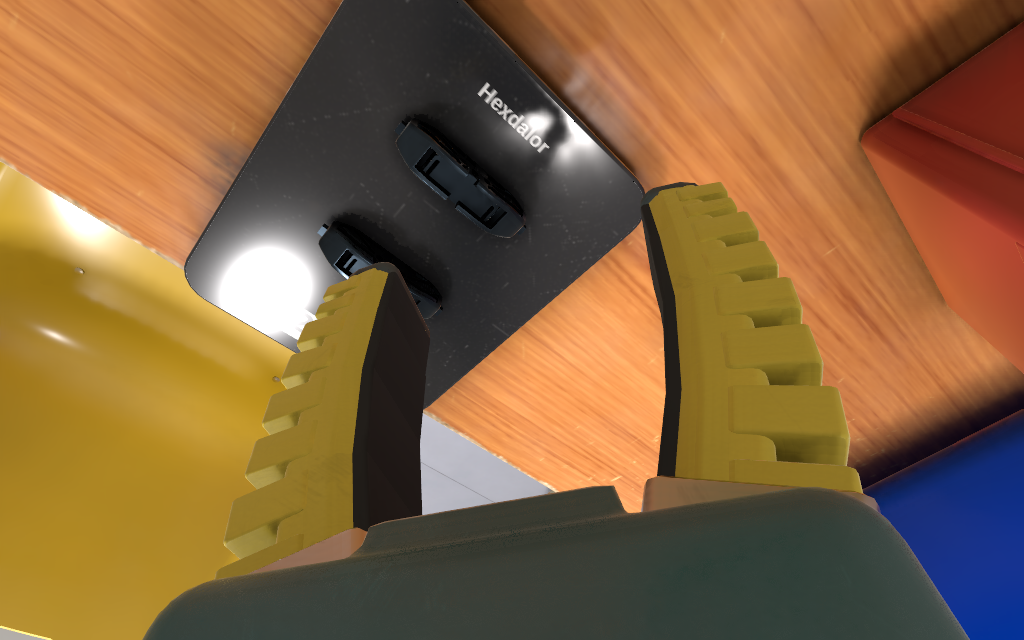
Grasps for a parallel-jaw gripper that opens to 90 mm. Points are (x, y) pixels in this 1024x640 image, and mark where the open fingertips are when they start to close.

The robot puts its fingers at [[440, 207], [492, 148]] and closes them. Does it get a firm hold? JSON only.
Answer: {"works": true}

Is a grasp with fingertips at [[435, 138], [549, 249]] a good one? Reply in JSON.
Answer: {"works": false, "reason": "finger_hits_object"}

